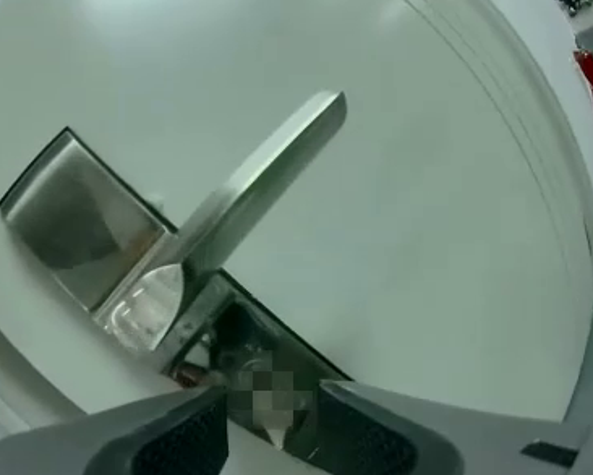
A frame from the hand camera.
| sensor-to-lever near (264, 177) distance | 3.5 in. |
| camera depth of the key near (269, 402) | 5.1 in. |
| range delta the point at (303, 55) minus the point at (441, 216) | -1.4 in. |
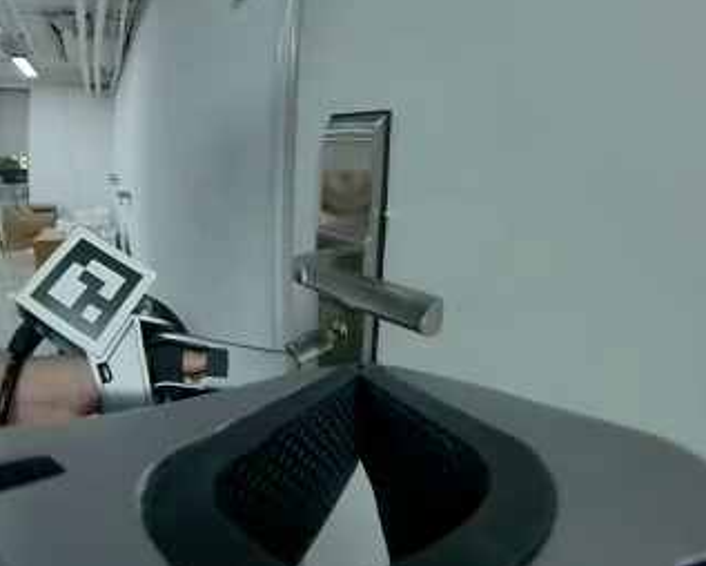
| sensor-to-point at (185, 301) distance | 43.7 in. |
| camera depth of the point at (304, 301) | 14.4 in. |
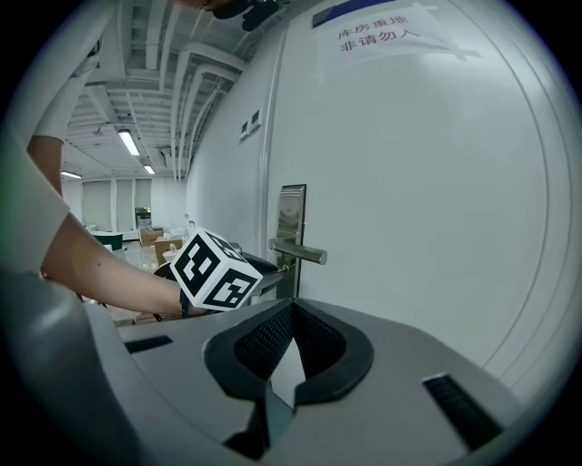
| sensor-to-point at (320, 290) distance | 10.8 in. |
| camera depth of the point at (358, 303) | 8.6 in. |
